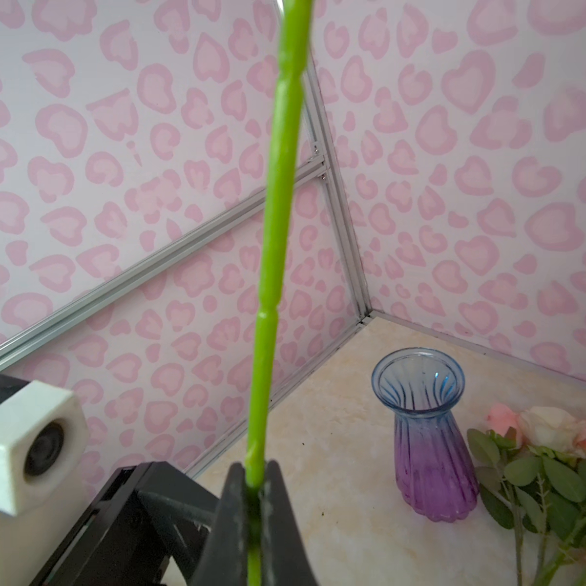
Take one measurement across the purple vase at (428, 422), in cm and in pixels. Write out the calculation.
True span ~ 22.5 cm
Edge pixels: (410, 348), (453, 521)
Apparent span = sqrt((453 - 410)**2 + (521 - 348)**2) = 178 px
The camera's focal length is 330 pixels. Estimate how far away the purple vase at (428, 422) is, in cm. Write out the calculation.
Distance from the camera = focal length * true span / apparent span = 330 * 22.5 / 178 = 41.7 cm
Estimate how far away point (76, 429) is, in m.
0.128
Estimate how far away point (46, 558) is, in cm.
13.9
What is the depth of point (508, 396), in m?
0.559
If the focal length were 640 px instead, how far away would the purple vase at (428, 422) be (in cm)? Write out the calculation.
Distance from the camera = focal length * true span / apparent span = 640 * 22.5 / 178 = 80.9 cm
